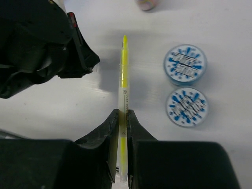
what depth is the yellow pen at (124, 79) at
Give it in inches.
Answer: 5.4
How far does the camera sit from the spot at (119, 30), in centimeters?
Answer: 35.3
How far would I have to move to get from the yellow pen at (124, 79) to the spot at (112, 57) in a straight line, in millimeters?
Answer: 224
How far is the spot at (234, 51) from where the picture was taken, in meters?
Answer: 0.280
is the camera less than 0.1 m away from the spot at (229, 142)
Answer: No.
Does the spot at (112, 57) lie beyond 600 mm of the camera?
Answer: No.
